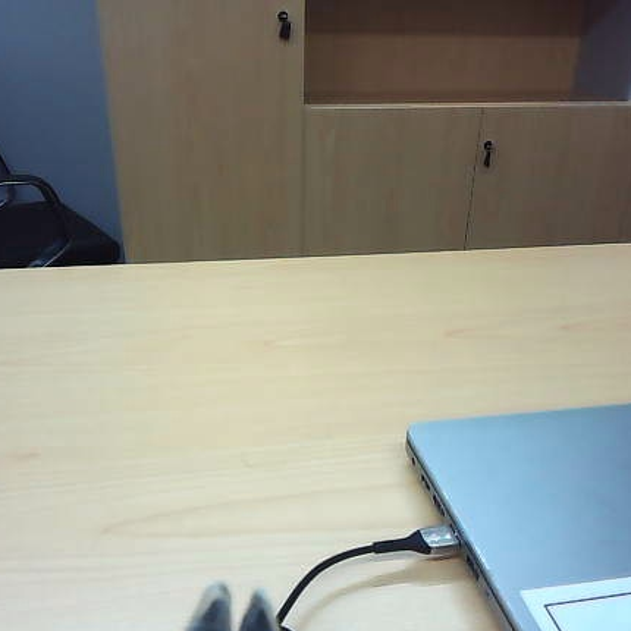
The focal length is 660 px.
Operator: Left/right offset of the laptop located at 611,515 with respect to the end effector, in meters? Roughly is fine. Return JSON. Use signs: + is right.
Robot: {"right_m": 0.16}
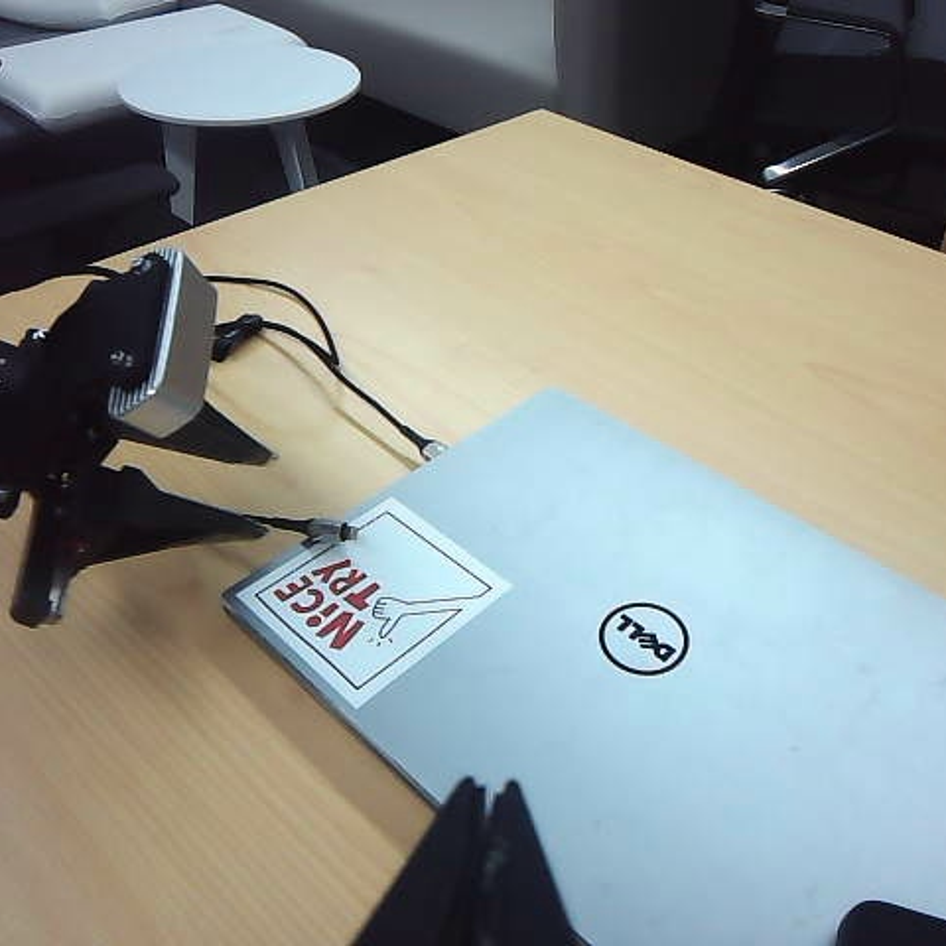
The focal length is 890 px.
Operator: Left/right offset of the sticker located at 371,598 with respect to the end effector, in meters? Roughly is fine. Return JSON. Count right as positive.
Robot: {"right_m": -0.09}
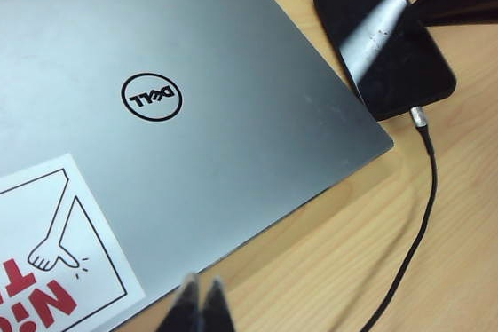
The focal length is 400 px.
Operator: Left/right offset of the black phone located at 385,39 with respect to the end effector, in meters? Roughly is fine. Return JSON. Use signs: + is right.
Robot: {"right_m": 0.14}
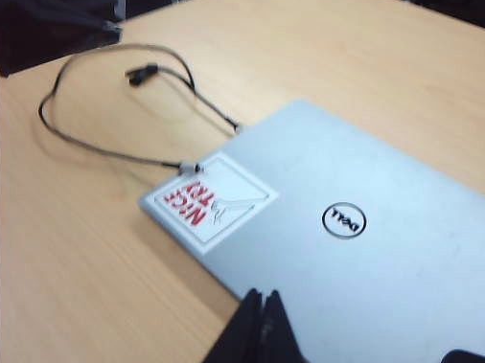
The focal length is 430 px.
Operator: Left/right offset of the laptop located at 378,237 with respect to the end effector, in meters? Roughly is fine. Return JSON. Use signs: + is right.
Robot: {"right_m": 0.07}
